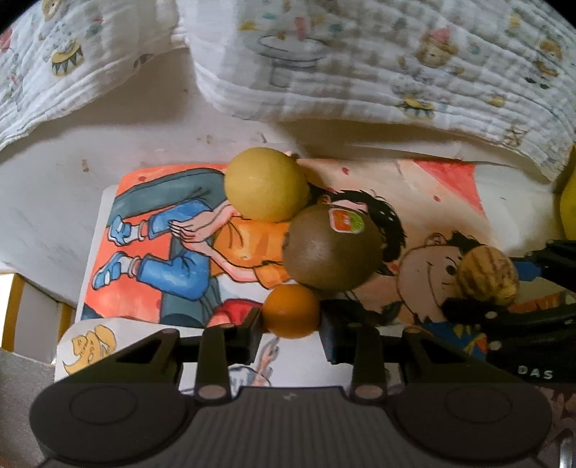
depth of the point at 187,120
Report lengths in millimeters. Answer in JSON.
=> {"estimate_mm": 195}
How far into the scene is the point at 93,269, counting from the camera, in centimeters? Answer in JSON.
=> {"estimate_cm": 18.4}
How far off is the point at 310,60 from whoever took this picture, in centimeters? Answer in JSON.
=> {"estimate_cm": 10.6}
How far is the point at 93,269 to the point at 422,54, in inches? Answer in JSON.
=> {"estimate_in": 11.7}
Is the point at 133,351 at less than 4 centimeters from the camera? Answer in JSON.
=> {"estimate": false}
